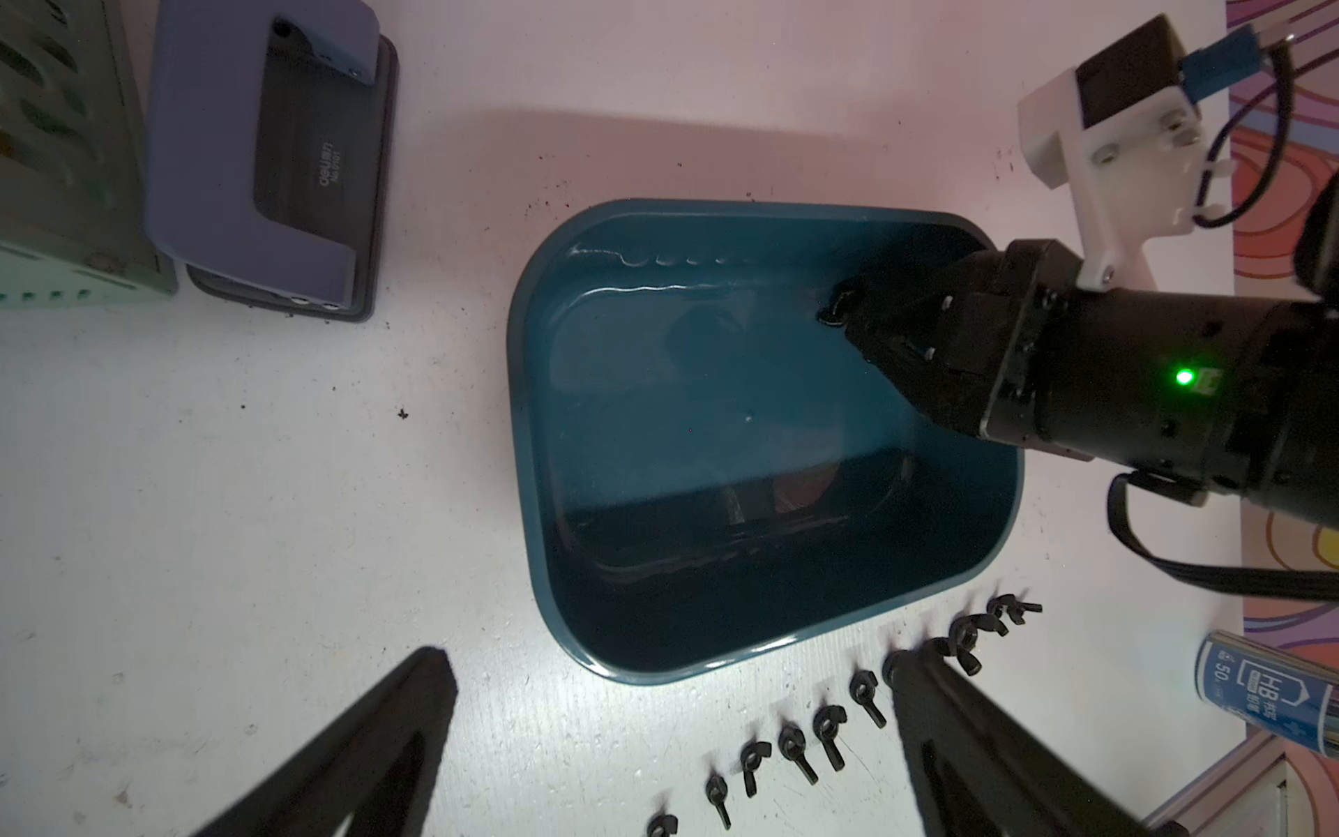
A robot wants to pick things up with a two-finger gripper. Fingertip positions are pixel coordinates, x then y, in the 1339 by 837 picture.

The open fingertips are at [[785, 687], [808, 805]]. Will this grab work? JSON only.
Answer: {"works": true}

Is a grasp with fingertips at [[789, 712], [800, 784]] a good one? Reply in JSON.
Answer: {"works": true}

